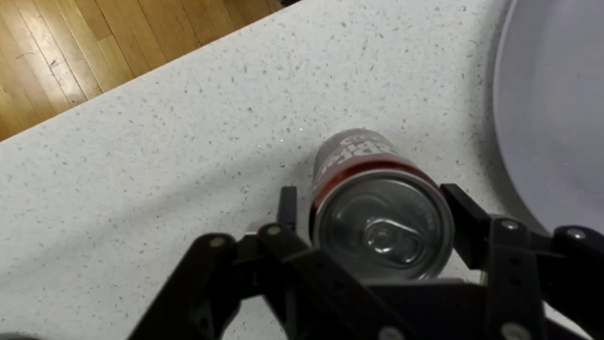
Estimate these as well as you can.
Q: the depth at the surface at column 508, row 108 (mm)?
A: about 207 mm
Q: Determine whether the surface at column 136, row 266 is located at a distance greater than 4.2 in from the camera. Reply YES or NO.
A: YES
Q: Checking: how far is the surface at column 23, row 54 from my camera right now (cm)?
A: about 109.2 cm
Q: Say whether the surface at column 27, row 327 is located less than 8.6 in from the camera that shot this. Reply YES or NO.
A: NO
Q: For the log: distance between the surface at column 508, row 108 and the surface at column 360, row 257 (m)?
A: about 0.142 m
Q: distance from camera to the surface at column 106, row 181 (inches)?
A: about 9.7 in
